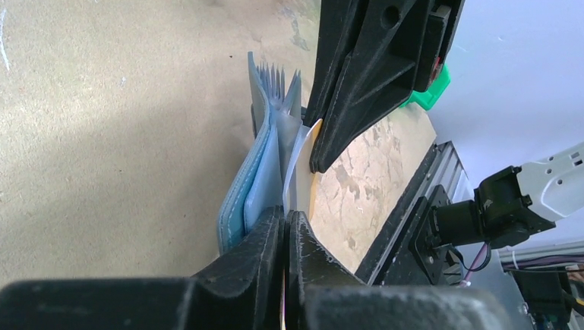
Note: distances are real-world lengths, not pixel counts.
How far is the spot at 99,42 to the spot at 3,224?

Approximately 121 mm.

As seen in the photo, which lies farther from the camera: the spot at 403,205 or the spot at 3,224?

The spot at 403,205.

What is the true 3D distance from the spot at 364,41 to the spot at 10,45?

Approximately 184 mm.

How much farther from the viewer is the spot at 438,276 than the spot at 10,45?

Approximately 275 mm.

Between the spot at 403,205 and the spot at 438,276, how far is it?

Approximately 109 mm.

